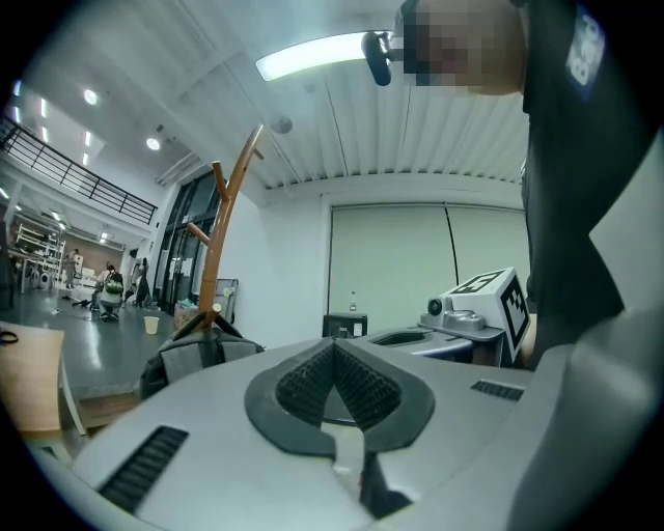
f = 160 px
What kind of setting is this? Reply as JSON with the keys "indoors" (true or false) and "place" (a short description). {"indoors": true, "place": "large open workspace with white walls and a high ceiling"}
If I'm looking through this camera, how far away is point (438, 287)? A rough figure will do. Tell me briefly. Close to 1.8 m.
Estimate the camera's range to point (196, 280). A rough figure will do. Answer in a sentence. Its depth is about 2.9 m.
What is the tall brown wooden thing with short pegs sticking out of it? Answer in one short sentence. It is a wooden coat rack.
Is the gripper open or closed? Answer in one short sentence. The gripper's jaws look open at the near end, with their far tips close together.
